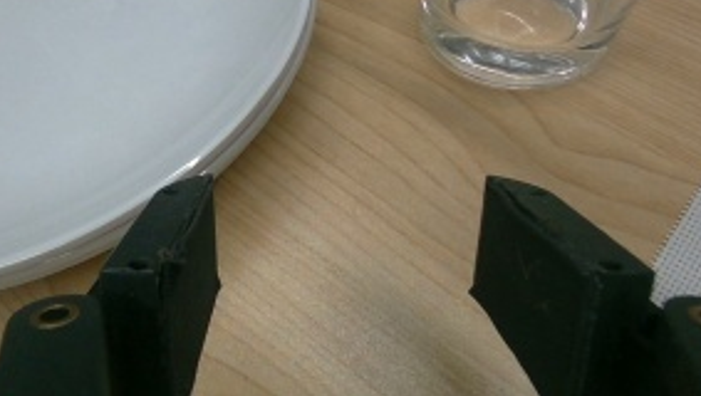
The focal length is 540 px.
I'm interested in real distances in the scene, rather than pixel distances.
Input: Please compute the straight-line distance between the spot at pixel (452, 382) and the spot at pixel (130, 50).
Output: 147 millimeters
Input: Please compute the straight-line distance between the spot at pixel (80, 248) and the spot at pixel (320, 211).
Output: 68 millimeters
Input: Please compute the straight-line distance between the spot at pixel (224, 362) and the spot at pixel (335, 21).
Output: 127 millimeters
